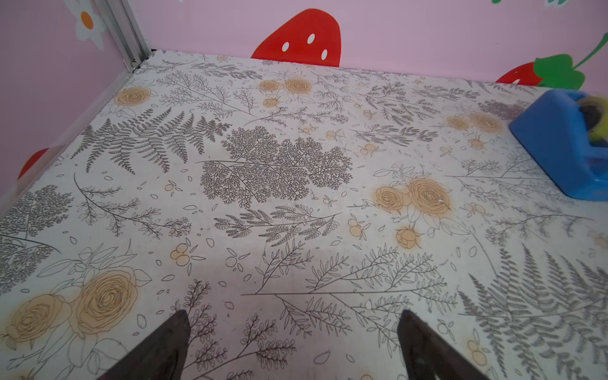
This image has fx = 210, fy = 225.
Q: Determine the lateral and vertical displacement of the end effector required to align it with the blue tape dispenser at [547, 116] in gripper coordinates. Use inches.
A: The gripper should go 10.8 inches to the right and 2.2 inches up.
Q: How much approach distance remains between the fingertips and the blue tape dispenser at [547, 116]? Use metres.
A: Still 0.182 metres.
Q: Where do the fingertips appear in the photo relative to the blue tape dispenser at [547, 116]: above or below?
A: The fingertips appear below the blue tape dispenser at [547, 116] in the photo.
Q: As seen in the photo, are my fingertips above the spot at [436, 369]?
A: Yes.
